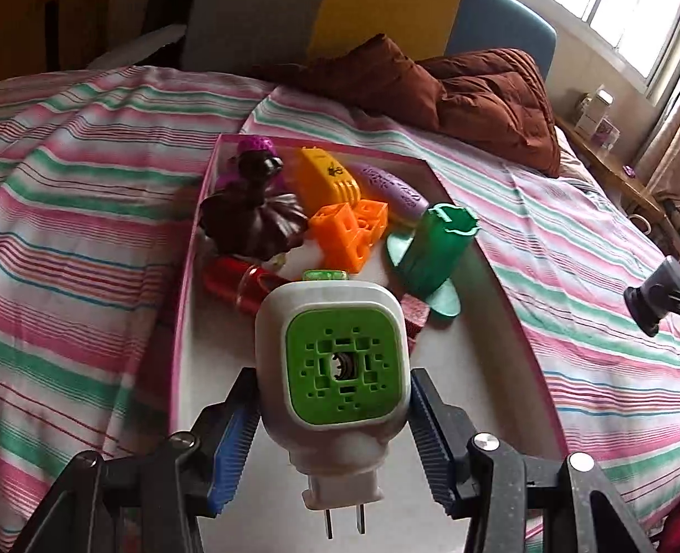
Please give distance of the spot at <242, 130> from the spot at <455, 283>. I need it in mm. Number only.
238
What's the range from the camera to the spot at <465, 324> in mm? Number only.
216
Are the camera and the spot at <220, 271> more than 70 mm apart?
yes
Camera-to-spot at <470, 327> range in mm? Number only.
215
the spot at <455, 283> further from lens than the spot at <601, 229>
no
